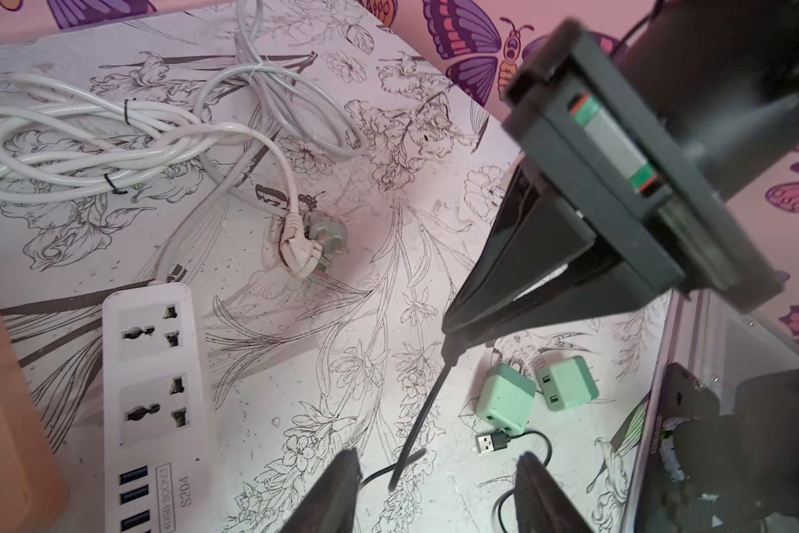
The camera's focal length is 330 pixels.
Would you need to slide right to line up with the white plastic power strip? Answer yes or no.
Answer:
No
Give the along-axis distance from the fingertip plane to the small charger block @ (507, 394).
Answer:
Estimated 0.15 meters.
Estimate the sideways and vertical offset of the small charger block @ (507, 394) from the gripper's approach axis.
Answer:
Move 0.06 meters to the right and 0.12 meters down.
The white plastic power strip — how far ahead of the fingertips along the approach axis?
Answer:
It's 0.08 meters.
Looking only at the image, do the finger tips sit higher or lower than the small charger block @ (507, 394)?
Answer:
The finger tips are lower in the image.
